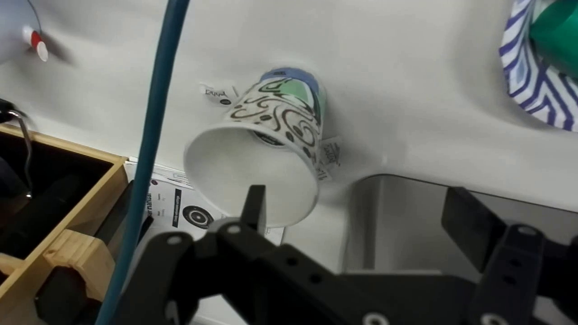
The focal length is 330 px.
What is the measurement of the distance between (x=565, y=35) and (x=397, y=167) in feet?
0.515

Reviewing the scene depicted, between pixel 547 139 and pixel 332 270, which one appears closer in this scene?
pixel 547 139

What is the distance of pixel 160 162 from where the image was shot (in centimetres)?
39.5

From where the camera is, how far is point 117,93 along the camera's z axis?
1.118ft

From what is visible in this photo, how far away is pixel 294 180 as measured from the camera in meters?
0.237

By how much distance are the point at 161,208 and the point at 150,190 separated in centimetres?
3.2

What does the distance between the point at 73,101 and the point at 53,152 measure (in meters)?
0.091

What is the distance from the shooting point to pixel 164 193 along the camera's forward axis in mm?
418

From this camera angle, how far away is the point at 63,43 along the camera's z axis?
0.316 metres

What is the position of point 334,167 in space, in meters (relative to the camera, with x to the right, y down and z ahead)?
(0.044, 0.004, 0.335)

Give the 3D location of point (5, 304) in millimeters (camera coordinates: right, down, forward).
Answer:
(-237, 117, 275)

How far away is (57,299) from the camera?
29.8 centimetres

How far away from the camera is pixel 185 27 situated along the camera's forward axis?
27.4 cm

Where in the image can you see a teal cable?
[153, 113]

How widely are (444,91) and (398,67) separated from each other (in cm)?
4.1

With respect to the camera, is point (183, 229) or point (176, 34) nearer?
point (176, 34)

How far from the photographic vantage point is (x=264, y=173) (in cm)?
25.0

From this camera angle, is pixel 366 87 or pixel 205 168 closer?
pixel 205 168
